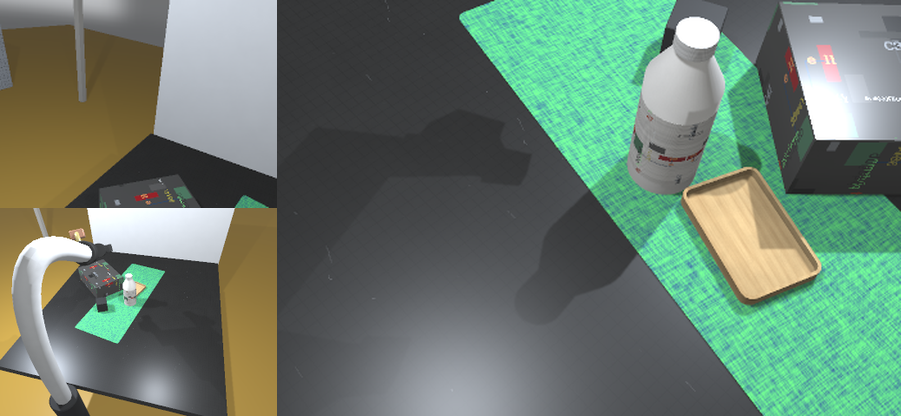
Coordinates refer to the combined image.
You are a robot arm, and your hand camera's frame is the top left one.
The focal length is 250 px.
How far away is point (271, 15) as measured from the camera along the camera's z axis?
1.808ft

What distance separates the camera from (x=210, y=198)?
51.6 centimetres

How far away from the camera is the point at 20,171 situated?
57.63 inches

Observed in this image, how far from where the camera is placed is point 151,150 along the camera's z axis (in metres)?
0.678

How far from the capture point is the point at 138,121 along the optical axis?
7.027 ft

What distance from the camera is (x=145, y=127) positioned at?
2057 mm

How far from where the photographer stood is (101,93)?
8.657ft

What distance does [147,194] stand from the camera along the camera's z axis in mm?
415
